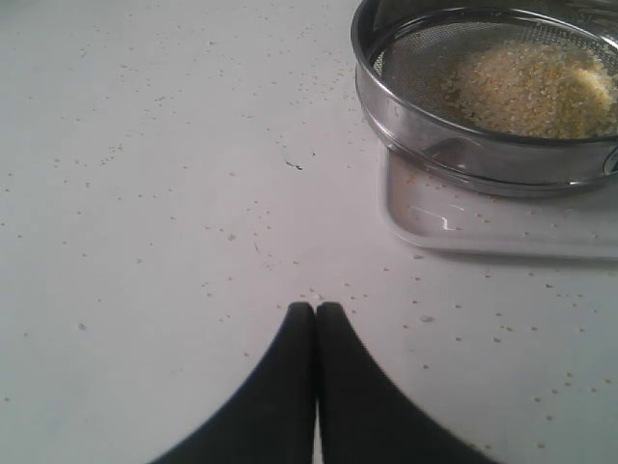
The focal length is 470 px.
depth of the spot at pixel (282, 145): 334 millimeters
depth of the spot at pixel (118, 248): 287 millimeters
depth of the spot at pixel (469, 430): 205 millimeters
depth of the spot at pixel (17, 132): 369 millimeters
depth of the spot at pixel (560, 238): 264 millimeters
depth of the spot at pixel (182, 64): 411 millimeters
